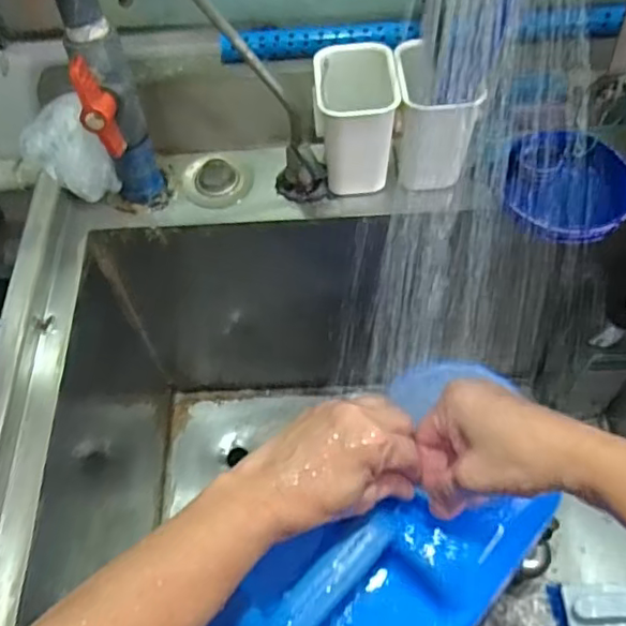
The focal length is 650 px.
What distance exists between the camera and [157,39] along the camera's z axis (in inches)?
26.60

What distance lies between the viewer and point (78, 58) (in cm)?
52.7

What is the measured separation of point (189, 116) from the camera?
2.204 feet

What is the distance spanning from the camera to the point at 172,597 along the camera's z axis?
1.102ft

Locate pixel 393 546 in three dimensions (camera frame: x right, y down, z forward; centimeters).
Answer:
(5.7, 16.4, 46.4)

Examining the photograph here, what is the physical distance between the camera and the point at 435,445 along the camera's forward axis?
1.427ft

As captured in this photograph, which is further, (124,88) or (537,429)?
(124,88)

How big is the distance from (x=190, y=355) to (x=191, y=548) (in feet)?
2.048

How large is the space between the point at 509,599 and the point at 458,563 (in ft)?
1.306

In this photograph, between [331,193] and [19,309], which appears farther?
[331,193]

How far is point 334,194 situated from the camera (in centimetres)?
64.6

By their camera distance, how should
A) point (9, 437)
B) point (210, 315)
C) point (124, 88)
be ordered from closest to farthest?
point (9, 437) → point (124, 88) → point (210, 315)

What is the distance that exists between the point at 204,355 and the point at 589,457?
2.243 ft

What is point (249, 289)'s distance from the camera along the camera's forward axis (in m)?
1.002

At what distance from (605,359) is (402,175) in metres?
0.342

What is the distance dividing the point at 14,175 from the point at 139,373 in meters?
0.290

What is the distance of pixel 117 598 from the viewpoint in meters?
0.324

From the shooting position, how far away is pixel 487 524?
0.467m

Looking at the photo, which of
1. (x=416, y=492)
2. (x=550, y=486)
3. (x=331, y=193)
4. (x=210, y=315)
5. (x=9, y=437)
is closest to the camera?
(x=550, y=486)

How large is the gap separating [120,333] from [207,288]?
0.813ft

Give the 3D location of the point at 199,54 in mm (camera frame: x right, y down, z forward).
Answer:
(-117, -268, 670)

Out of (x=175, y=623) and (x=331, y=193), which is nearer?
(x=175, y=623)

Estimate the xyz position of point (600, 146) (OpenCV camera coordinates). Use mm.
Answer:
(270, -157, 626)
